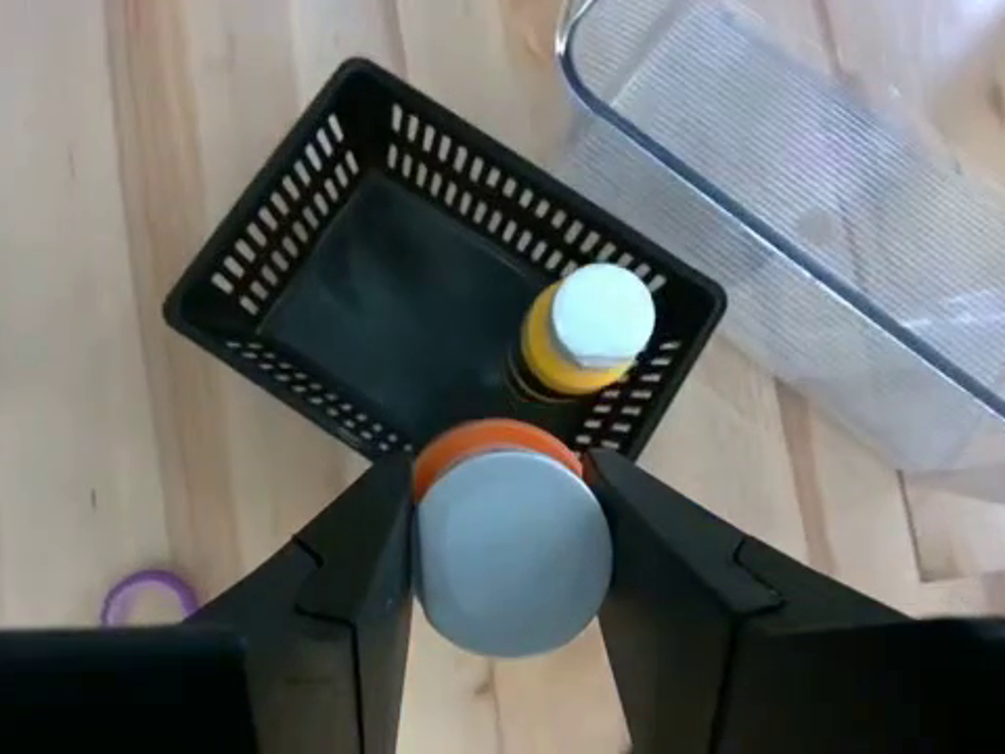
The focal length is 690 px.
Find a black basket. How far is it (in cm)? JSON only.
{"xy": [396, 237], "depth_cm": 27.8}
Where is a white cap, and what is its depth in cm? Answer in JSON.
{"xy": [601, 302], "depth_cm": 17.6}
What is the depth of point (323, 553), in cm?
7.2
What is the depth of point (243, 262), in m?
0.237
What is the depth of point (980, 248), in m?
0.291
